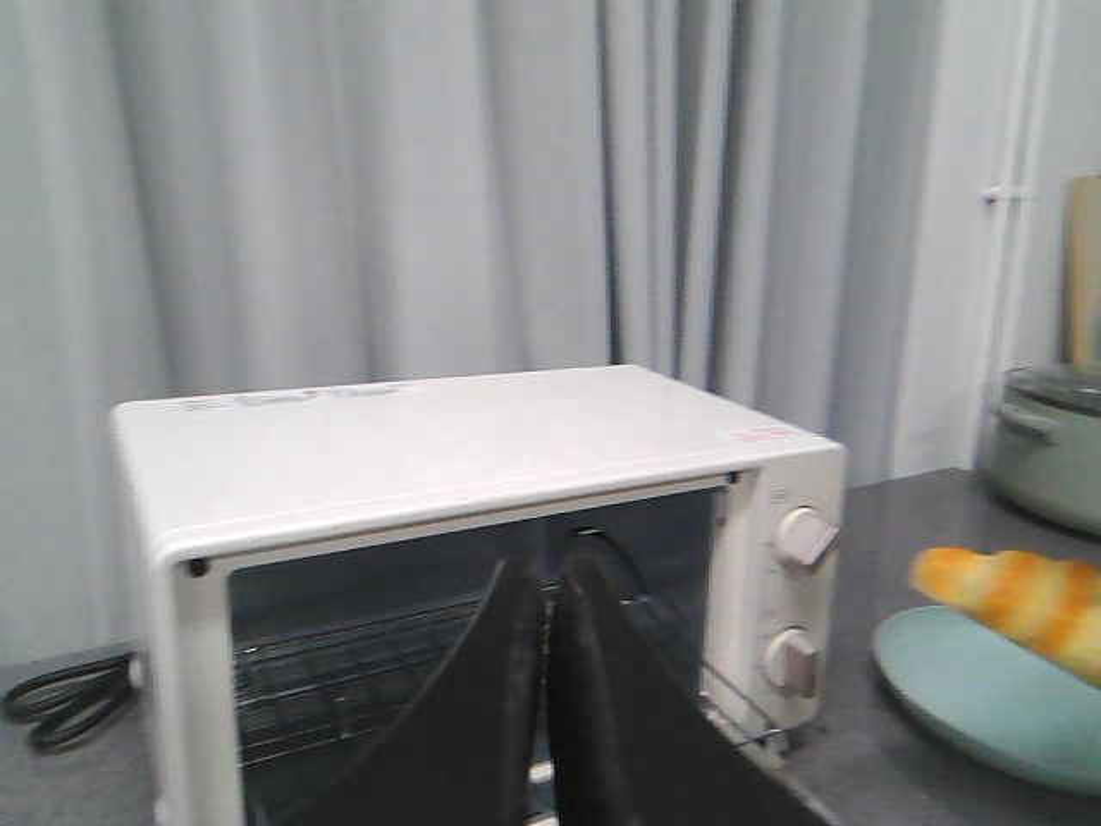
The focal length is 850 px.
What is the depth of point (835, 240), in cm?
89.7
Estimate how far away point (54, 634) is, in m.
0.595
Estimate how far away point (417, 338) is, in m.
0.691
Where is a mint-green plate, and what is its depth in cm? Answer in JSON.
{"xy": [1007, 706], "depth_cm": 56.9}
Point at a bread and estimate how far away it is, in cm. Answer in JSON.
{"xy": [1038, 601], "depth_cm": 38.5}
